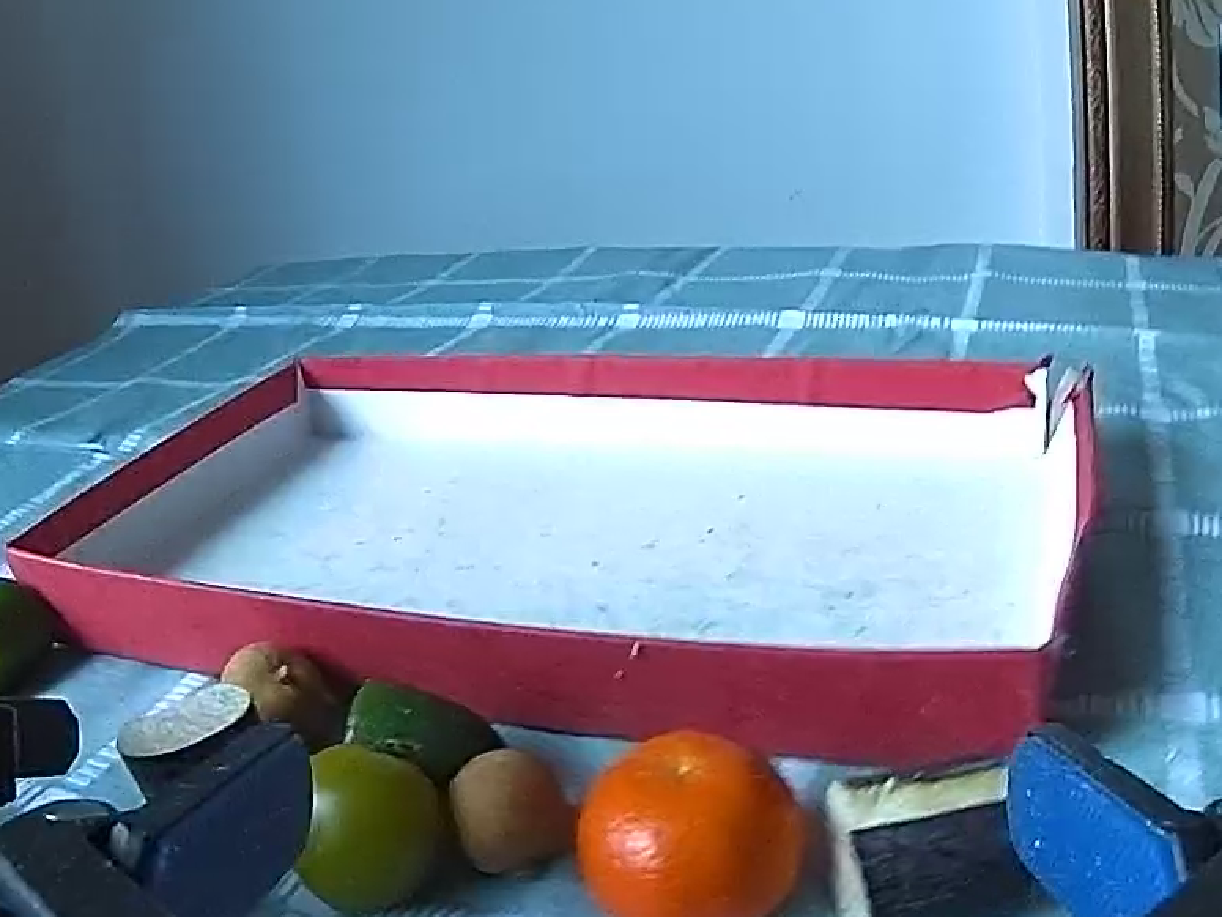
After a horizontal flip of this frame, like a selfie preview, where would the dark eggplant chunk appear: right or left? left
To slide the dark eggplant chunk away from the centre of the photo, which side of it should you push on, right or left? left
